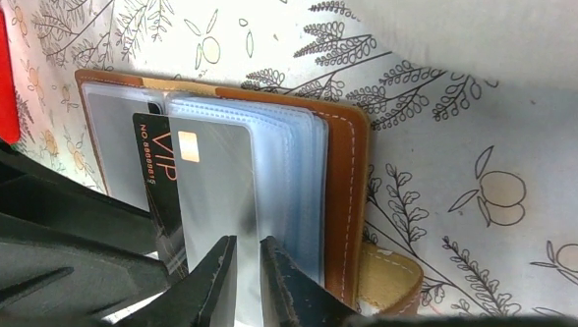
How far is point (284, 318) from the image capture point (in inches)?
2.97

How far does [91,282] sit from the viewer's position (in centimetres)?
14.7

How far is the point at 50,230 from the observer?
143 mm

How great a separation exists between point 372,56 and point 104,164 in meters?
0.14

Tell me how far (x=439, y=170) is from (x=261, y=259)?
58 mm

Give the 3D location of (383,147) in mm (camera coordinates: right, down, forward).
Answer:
(25, -4, 117)

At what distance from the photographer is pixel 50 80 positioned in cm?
24.1

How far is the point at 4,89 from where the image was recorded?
28.2cm

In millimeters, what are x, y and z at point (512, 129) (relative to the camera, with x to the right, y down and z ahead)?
(48, -7, 96)

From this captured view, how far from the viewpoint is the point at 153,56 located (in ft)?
0.56

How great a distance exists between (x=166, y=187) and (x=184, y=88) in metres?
0.04

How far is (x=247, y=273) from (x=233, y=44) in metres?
0.08

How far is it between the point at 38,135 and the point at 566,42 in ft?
1.01

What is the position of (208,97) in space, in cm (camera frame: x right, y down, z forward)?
(-2.8, -2.3, 14.8)

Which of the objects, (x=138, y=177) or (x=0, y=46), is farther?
(x=0, y=46)

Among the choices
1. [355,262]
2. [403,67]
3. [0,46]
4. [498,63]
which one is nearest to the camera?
[498,63]

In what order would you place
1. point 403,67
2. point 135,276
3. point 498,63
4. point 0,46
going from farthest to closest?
1. point 0,46
2. point 135,276
3. point 403,67
4. point 498,63

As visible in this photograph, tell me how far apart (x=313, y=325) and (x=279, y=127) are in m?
0.07

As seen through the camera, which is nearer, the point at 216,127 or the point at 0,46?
the point at 216,127

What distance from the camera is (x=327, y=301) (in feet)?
0.28

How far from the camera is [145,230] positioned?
18.3 centimetres

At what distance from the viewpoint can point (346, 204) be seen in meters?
0.12

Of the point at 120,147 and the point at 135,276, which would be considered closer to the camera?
the point at 135,276
